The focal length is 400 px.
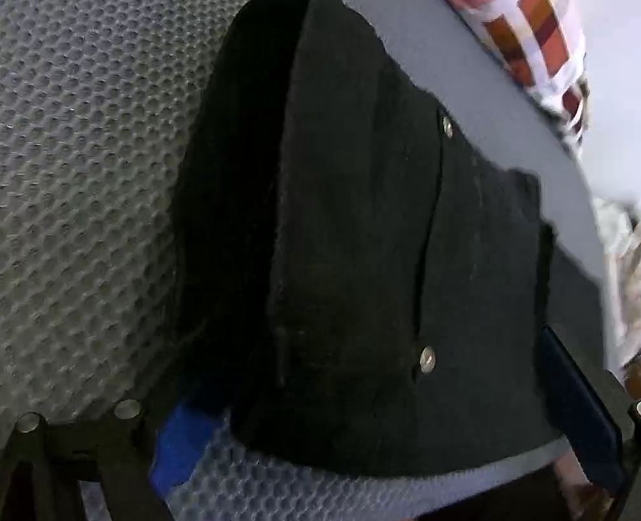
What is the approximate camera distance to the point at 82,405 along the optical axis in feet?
0.291

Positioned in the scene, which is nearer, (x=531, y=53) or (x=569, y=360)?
(x=569, y=360)

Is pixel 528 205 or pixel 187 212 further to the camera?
pixel 528 205

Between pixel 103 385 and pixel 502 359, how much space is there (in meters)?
0.209

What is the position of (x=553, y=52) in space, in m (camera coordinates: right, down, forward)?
(0.325, -0.295, 0.432)

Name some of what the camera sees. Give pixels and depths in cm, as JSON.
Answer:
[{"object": "pants", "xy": [375, 244], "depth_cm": 12.7}]

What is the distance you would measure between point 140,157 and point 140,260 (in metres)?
0.034

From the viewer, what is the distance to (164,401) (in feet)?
0.266

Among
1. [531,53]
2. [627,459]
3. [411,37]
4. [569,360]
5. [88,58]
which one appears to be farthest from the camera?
[531,53]

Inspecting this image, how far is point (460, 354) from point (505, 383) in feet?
0.216

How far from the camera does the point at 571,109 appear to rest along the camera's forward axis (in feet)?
1.848

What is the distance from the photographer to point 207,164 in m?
0.119

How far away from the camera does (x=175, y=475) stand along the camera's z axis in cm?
7.3

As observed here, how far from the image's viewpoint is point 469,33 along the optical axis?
1.356 feet

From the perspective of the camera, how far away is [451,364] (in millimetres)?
171

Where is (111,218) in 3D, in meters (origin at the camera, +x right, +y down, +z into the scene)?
(-0.064, -0.011, 0.107)

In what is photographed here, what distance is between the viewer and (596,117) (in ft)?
2.436

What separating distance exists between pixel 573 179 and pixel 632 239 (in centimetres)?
62.7
